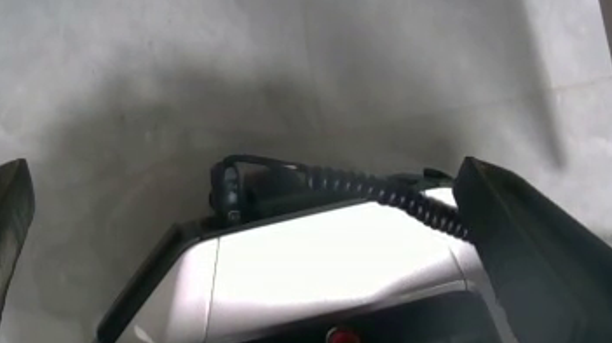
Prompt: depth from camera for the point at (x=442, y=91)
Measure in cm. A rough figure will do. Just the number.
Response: 74

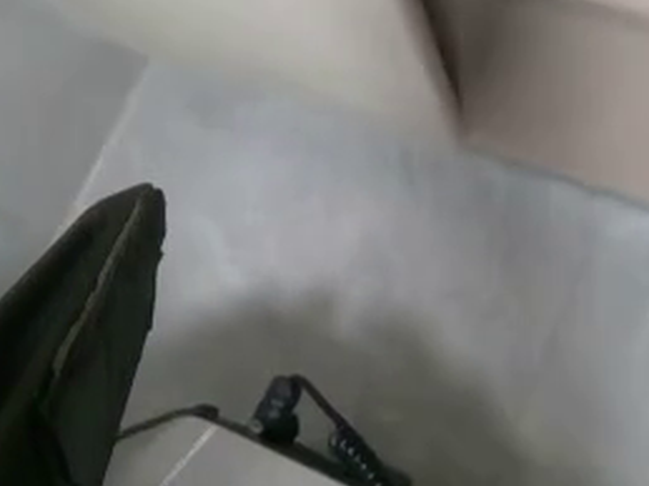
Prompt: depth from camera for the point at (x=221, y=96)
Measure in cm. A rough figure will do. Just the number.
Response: 96

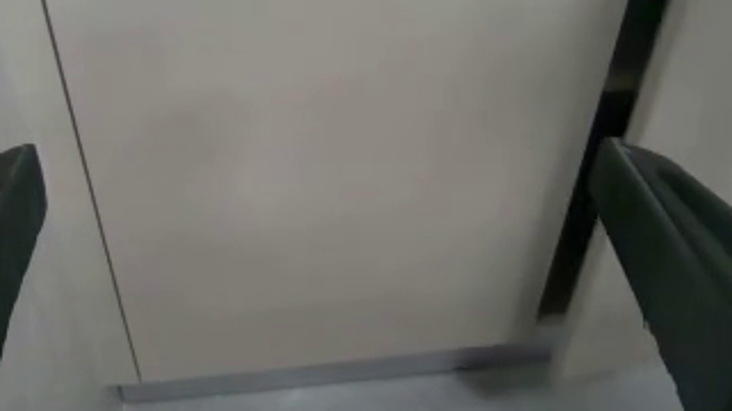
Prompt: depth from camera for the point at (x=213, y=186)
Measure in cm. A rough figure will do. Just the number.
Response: 59

